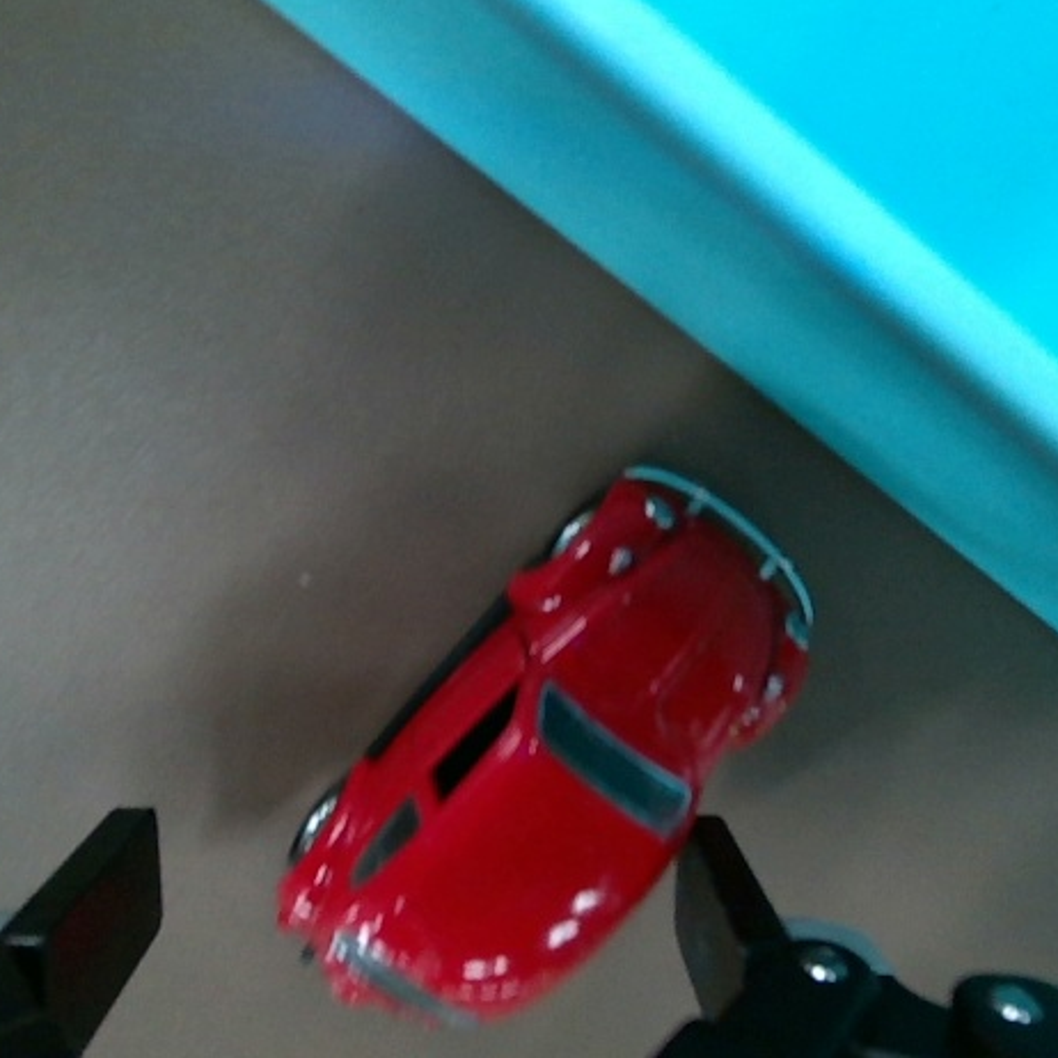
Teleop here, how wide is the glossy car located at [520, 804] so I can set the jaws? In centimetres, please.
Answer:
Around 4.8 centimeters across.
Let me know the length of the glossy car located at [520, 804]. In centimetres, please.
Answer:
I'd put the glossy car located at [520, 804] at 10.1 centimeters.
